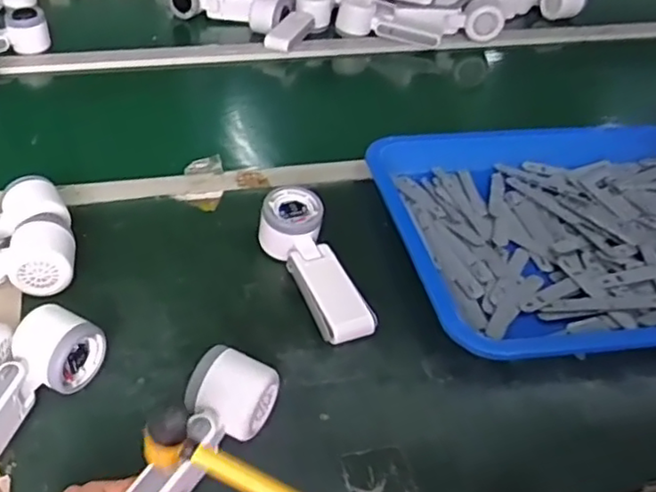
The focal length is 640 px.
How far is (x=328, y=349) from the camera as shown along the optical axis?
1.840 feet

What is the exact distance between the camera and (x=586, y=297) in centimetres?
63.6

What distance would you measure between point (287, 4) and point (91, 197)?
53.4 cm

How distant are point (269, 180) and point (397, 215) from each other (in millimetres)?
168

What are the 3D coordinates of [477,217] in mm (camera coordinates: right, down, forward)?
(150, -28, 709)

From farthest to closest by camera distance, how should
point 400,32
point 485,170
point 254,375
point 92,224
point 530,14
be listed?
point 530,14 > point 400,32 > point 485,170 > point 92,224 > point 254,375

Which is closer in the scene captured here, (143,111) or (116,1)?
(143,111)

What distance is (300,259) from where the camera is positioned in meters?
0.606

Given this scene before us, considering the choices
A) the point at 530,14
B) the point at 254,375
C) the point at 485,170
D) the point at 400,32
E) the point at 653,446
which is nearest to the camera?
the point at 254,375

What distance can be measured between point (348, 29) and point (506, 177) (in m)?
0.436

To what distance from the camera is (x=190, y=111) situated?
1154 millimetres

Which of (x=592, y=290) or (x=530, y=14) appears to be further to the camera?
(x=530, y=14)

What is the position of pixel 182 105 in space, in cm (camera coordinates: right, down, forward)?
(-26.5, -25.3, 114.0)

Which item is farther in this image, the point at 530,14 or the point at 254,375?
the point at 530,14

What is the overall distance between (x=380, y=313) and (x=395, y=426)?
14.4 centimetres

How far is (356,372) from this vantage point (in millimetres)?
545

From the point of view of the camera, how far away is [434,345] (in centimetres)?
57.5

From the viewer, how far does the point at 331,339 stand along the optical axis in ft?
1.842

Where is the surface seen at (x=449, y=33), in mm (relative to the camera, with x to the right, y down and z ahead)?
(184, -338, 1095)

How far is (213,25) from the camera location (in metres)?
1.099

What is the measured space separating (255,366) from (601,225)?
427 mm

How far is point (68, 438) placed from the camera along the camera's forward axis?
0.455m

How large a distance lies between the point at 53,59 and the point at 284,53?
34.7 centimetres
